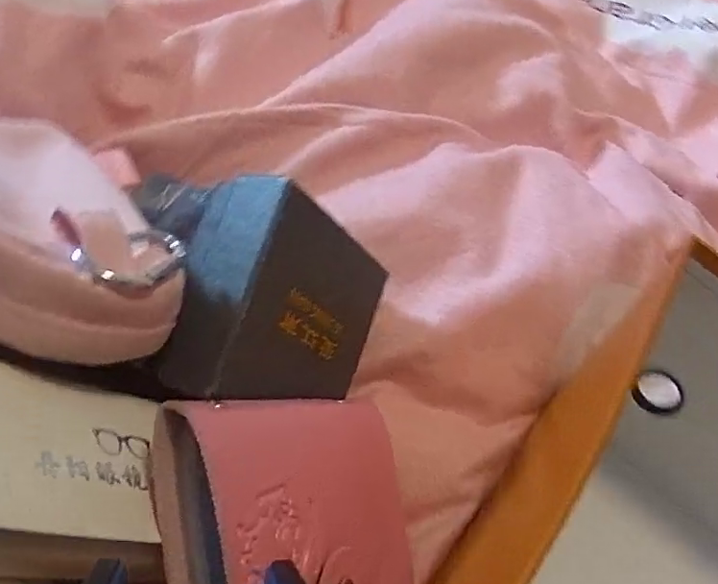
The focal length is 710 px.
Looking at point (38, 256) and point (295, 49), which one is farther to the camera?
point (295, 49)

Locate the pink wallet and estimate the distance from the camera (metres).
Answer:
(287, 519), 0.189 metres

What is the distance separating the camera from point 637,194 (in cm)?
35.3

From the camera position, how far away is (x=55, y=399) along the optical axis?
180mm

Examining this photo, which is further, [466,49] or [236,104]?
[466,49]

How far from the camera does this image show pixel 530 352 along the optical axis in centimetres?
29.6

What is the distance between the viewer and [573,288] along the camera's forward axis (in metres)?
0.304

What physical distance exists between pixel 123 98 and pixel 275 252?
0.487ft

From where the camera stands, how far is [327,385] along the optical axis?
0.830 ft

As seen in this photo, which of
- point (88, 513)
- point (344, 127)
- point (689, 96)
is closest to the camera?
point (88, 513)

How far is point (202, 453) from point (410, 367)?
0.402 feet

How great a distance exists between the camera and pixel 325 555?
197mm

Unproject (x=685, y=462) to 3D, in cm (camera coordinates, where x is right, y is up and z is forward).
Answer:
(14.4, -6.6, 28.3)

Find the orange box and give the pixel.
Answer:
[527, 490]

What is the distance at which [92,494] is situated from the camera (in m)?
0.166

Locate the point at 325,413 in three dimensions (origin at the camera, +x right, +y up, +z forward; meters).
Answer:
(-0.010, -0.038, 0.224)

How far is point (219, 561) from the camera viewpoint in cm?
16.8

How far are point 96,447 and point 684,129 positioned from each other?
17.14 inches

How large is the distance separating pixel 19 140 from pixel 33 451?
0.118 meters
